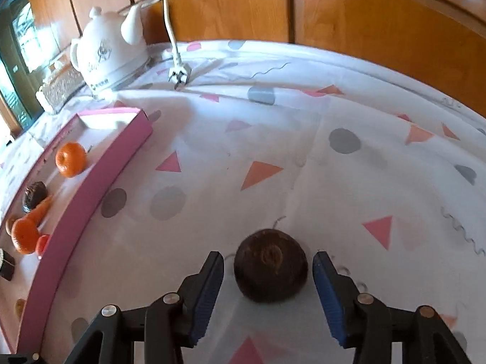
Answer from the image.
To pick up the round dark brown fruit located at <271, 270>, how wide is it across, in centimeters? about 4.2 cm
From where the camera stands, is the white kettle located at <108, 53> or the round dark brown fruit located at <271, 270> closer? the round dark brown fruit
